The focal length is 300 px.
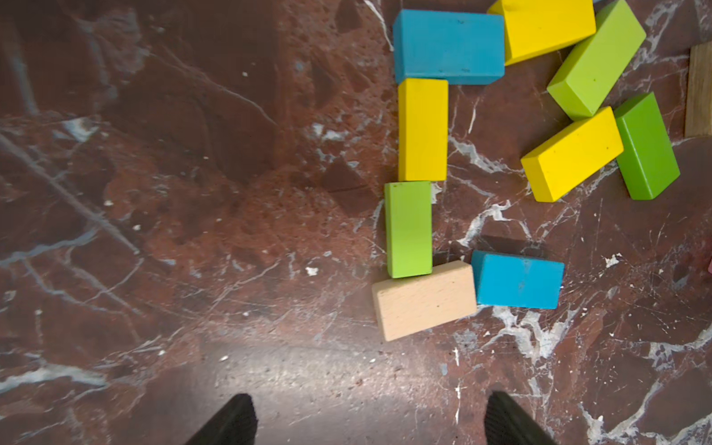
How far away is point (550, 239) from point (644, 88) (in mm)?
121

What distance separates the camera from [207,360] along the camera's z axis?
0.540ft

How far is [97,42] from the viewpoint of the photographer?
146mm

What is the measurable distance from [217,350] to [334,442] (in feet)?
0.296

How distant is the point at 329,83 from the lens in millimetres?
166

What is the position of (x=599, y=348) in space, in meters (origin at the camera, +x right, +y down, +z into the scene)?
(0.188, 0.091, 0.218)

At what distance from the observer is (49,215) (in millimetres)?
147

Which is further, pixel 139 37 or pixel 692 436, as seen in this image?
pixel 692 436

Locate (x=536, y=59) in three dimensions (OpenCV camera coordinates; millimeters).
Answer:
(114, -95, 189)

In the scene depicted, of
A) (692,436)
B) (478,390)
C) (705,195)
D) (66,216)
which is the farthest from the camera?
(692,436)

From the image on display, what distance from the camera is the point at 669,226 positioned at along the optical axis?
0.729ft

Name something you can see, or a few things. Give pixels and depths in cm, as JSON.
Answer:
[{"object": "tan block", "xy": [426, 300], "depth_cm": 17.2}]

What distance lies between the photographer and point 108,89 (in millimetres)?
148

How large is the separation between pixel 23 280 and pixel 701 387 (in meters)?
0.484

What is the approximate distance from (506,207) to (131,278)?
21.7cm

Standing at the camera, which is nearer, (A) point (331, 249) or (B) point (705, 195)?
(A) point (331, 249)

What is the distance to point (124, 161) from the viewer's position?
15.1cm

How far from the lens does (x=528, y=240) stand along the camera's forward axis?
0.653 feet
